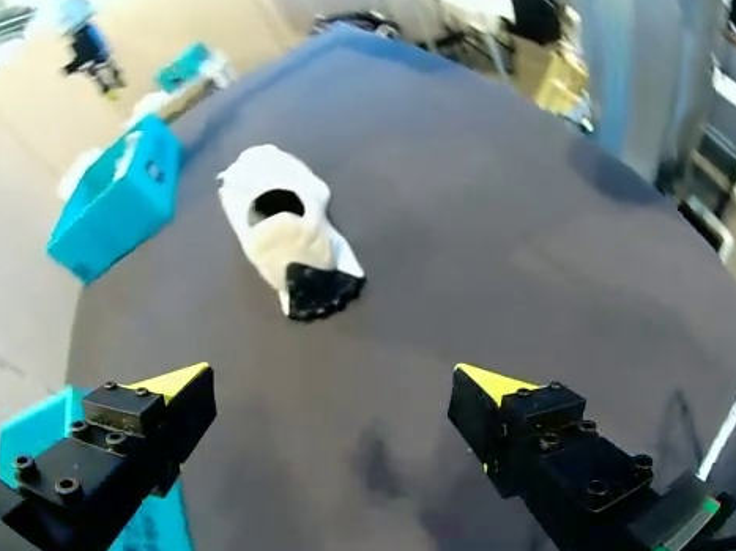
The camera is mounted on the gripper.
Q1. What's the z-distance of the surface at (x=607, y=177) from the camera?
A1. 0.312 m

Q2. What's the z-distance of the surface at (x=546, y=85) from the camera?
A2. 1.588 m

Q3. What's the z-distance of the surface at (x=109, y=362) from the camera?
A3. 0.412 m

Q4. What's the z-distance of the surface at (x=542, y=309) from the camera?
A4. 0.275 m

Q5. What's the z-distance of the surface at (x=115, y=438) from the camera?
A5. 0.054 m

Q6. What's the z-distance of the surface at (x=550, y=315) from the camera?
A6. 0.269 m

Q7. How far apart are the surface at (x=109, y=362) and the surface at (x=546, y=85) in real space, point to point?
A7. 2.321 m

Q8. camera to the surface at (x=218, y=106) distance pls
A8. 0.849 m

